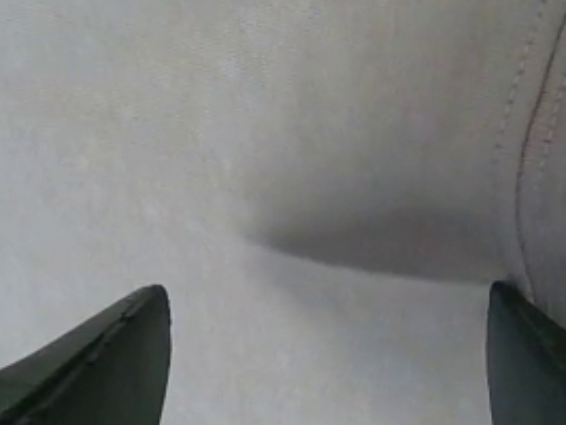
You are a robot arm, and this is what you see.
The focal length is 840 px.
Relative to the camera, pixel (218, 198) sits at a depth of 16 cm.
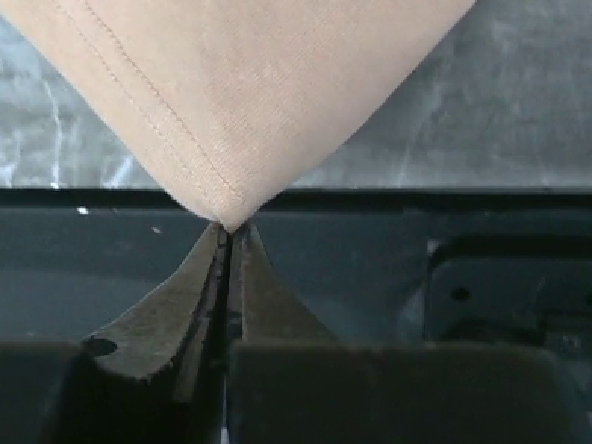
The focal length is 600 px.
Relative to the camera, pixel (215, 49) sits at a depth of 15 cm.
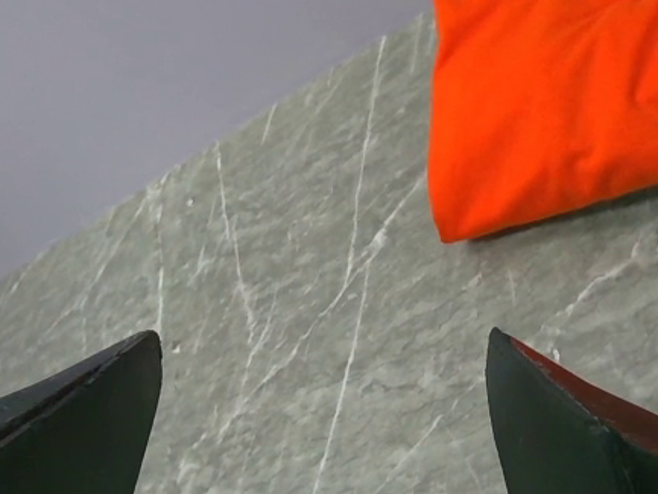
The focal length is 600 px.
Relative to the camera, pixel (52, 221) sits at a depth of 86 cm.
